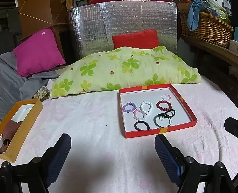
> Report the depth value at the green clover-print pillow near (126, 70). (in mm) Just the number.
617
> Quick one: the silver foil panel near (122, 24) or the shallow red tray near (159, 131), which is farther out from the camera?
silver foil panel
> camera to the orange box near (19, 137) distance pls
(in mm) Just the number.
351
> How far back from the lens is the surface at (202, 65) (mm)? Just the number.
1056
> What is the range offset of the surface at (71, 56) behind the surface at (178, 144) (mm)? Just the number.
764
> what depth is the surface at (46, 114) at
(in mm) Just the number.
514
